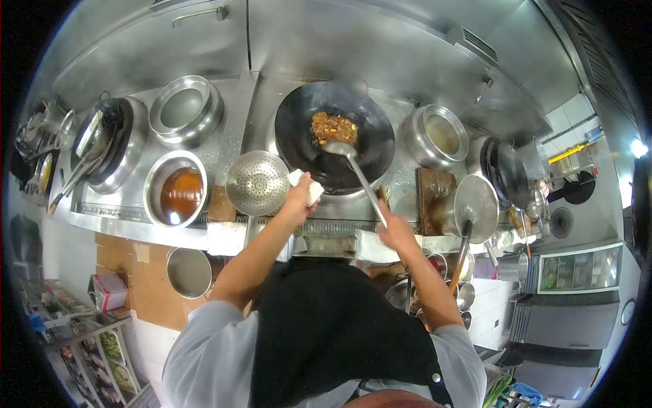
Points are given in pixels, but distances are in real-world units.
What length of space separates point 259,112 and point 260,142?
0.563ft

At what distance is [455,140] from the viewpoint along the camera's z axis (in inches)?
39.71

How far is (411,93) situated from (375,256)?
93.8cm

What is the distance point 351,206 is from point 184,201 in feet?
2.70

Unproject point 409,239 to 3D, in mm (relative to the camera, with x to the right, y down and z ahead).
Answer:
(200, 84, 496)

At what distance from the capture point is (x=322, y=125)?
77.5cm

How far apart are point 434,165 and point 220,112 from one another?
110.7 cm

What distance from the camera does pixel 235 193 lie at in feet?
2.40

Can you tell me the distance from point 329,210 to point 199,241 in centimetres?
55.5

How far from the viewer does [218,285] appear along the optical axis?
40.3cm

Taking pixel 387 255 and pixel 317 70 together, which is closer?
pixel 387 255

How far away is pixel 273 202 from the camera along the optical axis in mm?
758

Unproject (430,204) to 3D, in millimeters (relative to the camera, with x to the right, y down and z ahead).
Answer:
(500, -8, 948)

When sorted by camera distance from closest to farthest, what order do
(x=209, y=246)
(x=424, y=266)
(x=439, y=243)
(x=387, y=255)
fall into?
(x=424, y=266) → (x=209, y=246) → (x=387, y=255) → (x=439, y=243)

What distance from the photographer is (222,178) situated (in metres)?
0.72

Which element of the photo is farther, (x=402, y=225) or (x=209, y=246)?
(x=209, y=246)

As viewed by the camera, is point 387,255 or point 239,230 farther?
point 387,255

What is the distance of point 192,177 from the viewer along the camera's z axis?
79.2 cm

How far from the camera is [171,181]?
0.70 metres

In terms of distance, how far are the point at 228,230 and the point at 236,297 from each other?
1.111 feet

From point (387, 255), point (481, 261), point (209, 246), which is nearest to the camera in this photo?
point (209, 246)

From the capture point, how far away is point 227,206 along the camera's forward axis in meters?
0.71

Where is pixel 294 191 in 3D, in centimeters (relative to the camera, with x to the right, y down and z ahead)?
(-8.8, -3.7, 53.2)
